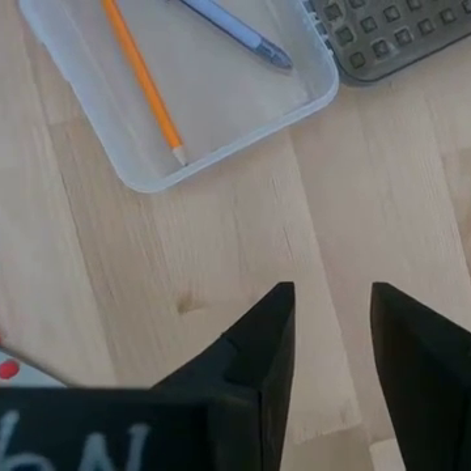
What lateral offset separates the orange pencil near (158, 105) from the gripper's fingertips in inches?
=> 3.6 inches left.
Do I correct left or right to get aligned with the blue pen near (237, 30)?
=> Left.
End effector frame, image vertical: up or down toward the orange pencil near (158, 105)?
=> Up.
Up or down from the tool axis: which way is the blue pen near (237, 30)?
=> Up.
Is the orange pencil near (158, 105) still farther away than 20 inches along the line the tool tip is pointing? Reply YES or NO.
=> NO.
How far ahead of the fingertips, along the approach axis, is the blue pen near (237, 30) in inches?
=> 7.5 inches.
